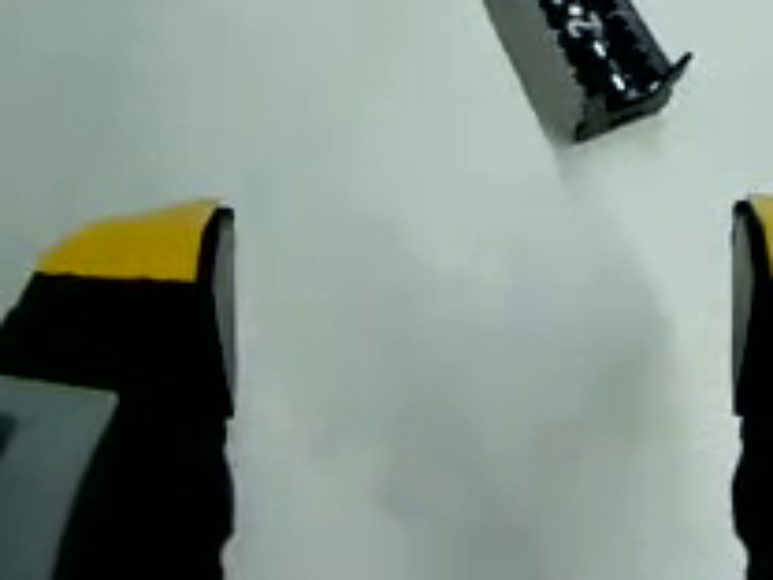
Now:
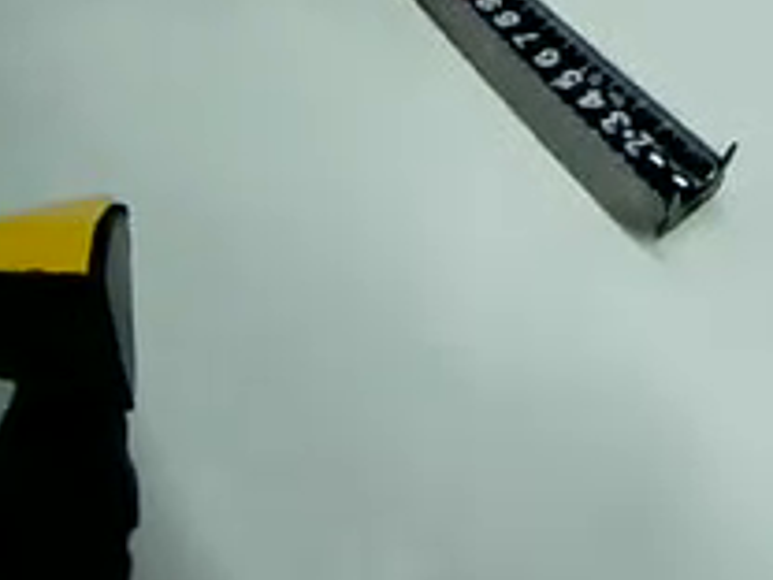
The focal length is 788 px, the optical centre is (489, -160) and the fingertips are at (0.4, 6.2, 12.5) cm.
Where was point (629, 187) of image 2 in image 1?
[557, 74]
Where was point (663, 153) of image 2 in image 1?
[608, 44]
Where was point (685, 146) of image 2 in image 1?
[635, 43]
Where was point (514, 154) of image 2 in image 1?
[451, 0]
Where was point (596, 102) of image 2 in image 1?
out of view
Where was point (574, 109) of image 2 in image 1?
out of view
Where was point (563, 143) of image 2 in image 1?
[499, 0]
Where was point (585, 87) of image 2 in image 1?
out of view
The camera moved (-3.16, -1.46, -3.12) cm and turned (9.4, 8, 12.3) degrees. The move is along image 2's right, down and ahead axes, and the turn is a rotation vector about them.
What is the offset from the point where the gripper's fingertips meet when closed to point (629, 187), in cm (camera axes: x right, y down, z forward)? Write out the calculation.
In image 1: (557, 74)
Lens distortion: too large to triangulate
Depth by eye ≈ 19.1 cm
Right of the camera ≈ 3.7 cm
Down from the camera ≈ 9.1 cm
From the fingertips = (right, down, depth) - fingertips = (3.7, 9.1, 19.1) - (0.4, 6.2, 12.5) = (3.3, 2.9, 6.6) cm
Between the fingers? no
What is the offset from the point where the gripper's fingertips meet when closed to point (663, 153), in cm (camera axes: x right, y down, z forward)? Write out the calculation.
In image 1: (608, 44)
Lens distortion: too large to triangulate
Depth by eye ≈ 19.3 cm
Right of the camera ≈ 4.6 cm
Down from the camera ≈ 8.3 cm
From the fingertips = (right, down, depth) - fingertips = (4.6, 8.3, 19.3) - (0.4, 6.2, 12.5) = (4.2, 2.1, 6.8) cm
Between the fingers? no
